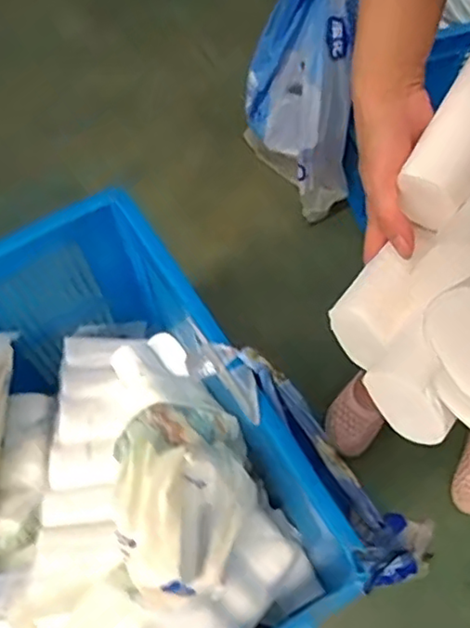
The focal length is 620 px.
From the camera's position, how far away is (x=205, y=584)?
585mm

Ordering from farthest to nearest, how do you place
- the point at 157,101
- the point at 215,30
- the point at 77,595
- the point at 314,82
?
the point at 215,30 → the point at 157,101 → the point at 314,82 → the point at 77,595

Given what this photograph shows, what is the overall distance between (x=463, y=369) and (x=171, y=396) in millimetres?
564

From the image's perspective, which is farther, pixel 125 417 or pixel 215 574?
pixel 125 417

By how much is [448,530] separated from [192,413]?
1.873 feet

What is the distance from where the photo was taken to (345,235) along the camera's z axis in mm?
1305

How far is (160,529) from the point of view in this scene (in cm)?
62.1

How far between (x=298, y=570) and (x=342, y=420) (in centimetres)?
34.6

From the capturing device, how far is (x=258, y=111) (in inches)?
51.73

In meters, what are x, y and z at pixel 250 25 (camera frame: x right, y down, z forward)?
(0.044, -0.791, 1.776)

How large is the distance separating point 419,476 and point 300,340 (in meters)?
0.36

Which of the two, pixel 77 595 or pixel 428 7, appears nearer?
pixel 428 7

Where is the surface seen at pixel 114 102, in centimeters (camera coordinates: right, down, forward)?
(-29.0, -51.0, 156.4)

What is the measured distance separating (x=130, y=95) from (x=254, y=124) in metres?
0.45

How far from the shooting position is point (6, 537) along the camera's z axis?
83.9cm

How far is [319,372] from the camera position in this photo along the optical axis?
1.23 meters

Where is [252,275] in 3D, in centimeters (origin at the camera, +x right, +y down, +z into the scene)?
(3.6, -7.8, 128.9)

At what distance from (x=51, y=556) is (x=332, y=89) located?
2.864 feet

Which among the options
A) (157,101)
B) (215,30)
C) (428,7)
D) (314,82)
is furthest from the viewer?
(215,30)

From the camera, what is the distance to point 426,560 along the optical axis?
994 millimetres

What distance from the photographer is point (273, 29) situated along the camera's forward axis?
1187mm

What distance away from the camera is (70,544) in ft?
2.29

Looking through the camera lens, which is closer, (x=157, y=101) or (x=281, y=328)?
(x=281, y=328)
